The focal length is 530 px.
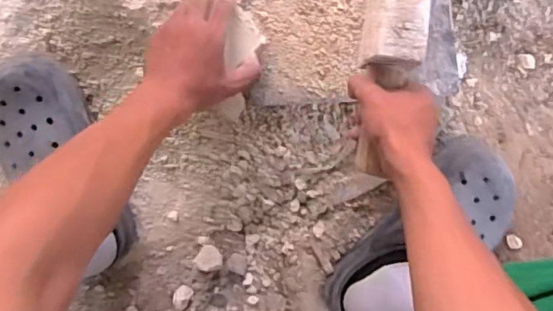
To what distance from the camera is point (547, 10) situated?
2.290 ft

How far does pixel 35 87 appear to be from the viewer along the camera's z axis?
0.567 meters

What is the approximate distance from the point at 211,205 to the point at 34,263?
39.6cm

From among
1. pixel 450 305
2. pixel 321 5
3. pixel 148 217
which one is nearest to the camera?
pixel 450 305

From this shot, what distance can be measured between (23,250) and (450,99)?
0.551 m

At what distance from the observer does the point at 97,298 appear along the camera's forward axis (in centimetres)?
70.3

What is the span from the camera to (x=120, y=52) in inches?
24.27

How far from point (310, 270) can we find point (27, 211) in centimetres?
43.6

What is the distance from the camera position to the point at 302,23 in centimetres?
62.4

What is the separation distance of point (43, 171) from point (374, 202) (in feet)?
1.470

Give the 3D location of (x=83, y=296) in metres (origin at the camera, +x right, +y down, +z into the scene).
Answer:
(-0.250, 0.180, 0.701)

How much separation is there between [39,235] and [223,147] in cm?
36.7

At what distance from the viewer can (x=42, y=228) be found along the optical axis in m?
0.300

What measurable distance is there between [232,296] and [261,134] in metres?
0.216

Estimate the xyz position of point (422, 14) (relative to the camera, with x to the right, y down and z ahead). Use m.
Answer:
(0.139, -0.135, 0.500)

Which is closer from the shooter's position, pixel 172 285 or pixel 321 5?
pixel 321 5

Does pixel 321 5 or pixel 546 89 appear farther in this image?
pixel 546 89

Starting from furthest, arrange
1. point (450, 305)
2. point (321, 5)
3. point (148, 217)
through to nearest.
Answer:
point (148, 217) > point (321, 5) > point (450, 305)

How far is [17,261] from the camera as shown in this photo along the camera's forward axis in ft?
0.930

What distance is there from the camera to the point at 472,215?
628 mm

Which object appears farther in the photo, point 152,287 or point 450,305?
point 152,287

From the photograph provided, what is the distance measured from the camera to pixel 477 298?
1.234 feet

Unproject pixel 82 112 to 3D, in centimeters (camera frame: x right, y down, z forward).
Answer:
(-22.8, -5.1, 61.1)
